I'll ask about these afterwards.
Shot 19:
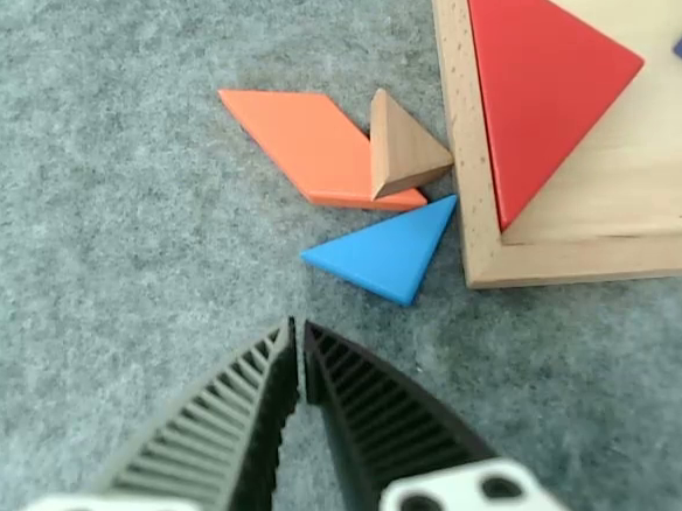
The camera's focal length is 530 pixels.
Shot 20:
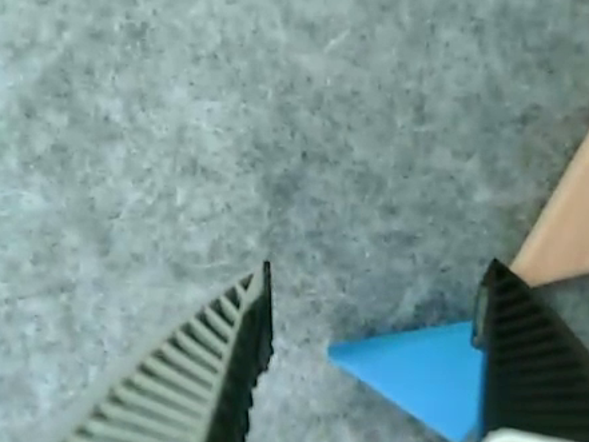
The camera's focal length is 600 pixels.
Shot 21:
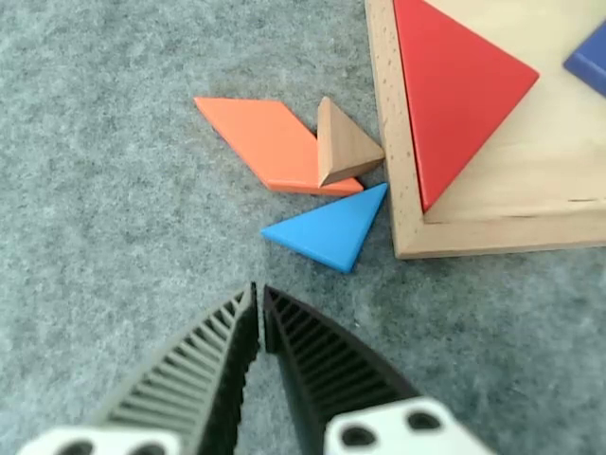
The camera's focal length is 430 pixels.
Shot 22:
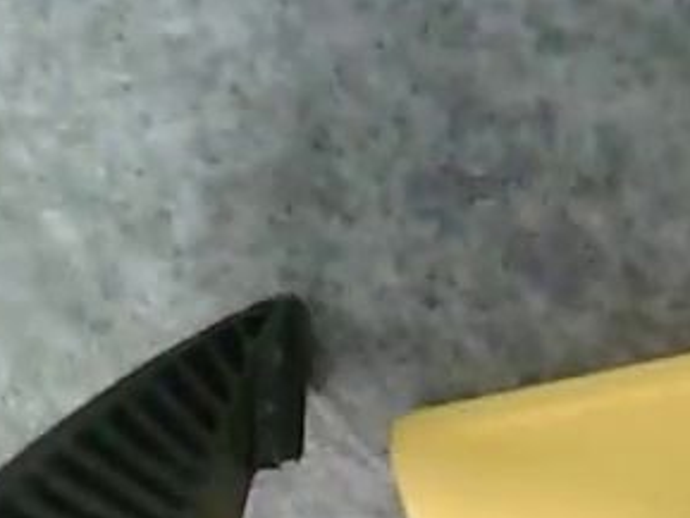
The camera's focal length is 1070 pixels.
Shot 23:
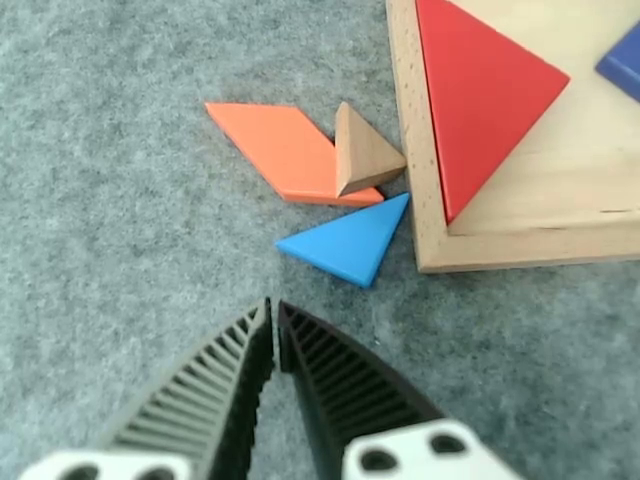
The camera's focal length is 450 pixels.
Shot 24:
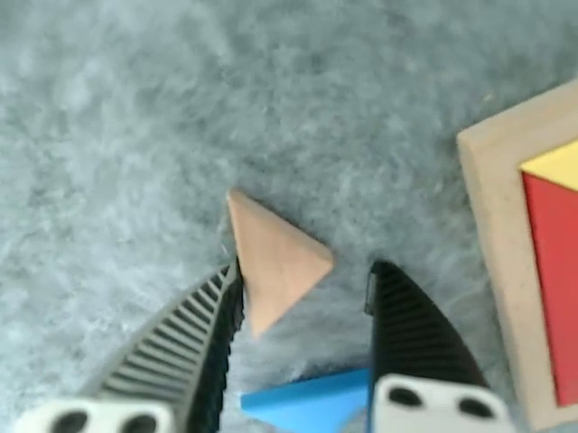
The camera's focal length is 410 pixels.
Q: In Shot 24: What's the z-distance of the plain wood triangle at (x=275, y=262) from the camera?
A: 10.9 centimeters
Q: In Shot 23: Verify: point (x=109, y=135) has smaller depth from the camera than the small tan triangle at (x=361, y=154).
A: Nope
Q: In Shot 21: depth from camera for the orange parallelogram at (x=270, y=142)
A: 15.9 centimeters
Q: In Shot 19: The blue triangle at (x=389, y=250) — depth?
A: 14.7 centimeters
